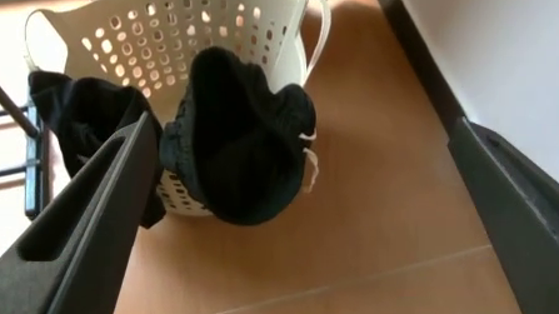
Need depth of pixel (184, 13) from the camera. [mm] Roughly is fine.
774

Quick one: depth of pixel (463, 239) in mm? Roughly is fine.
845

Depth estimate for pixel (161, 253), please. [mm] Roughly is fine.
784

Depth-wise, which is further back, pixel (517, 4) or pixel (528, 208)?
pixel (517, 4)

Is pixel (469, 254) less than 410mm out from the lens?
no

